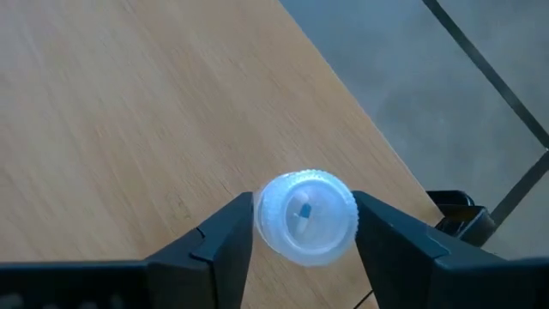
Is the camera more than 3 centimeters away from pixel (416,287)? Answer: yes
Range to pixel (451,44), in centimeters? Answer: The camera is 133.4 centimeters from pixel (451,44).
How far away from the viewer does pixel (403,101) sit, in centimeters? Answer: I'd say 121.5 centimeters.
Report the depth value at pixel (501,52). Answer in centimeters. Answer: Estimated at 140.3 centimeters.
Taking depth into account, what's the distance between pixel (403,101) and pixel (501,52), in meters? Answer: Roughly 0.679 meters in a straight line.
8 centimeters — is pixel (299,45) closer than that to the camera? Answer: no
